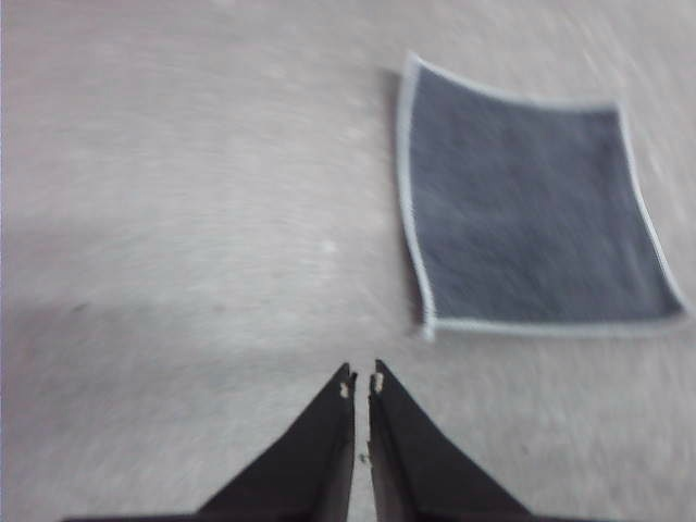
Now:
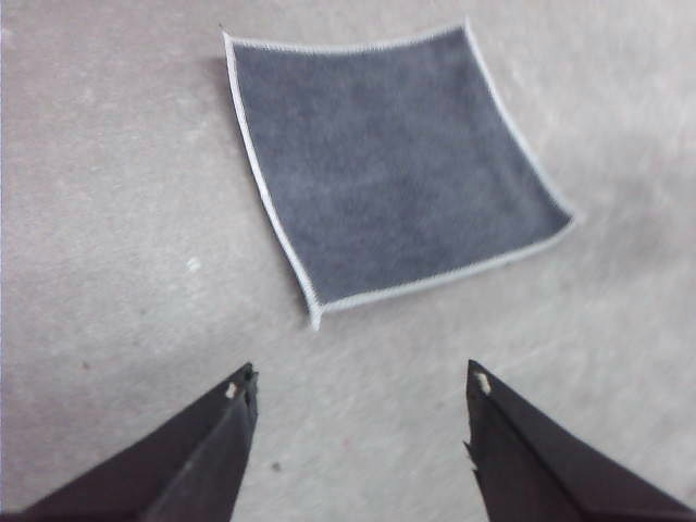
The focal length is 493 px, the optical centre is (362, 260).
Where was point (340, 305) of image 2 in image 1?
[452, 324]
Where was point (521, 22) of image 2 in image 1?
[670, 116]
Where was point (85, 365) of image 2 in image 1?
[218, 308]
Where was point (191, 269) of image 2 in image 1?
[327, 250]
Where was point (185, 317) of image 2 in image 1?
[312, 290]
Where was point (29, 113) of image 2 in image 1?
[225, 73]
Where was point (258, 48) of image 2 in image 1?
[427, 73]
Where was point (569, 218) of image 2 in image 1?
[683, 313]
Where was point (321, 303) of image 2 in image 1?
[435, 318]
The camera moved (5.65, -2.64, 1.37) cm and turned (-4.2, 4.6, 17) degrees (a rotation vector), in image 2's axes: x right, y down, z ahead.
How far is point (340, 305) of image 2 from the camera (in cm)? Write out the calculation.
Same point in image 1: (452, 324)
Lens distortion: small
Without the rotation = (452, 324) rotated by (4.2, -4.6, -17) degrees = (421, 265)
Parallax in x = 421 - 340 = 81 px
Pixels from centre = 421 - 362 = 59 px
Depth = (focal length * move right - pixels from centre * move ahead) / parallax = (493 * 5.65 - 59 * 1.37) / 81 = (2785.45 - 80.83) / 81 = 2704.62 / 81 = 33.4 cm
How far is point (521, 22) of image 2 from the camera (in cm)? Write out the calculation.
Same point in image 1: (670, 116)
Lens distortion: small
Without the rotation = (670, 116) rotated by (4.2, -4.6, -17) degrees = (567, 5)
Parallax in x = 567 - 521 = 46 px
Pixels from centre = 567 - 362 = 205 px
Depth = (focal length * move right - pixels from centre * move ahead) / parallax = (493 * 5.65 - 205 * 1.37) / 46 = (2785.45 - 280.85) / 46 = 2504.6 / 46 = 54.4 cm
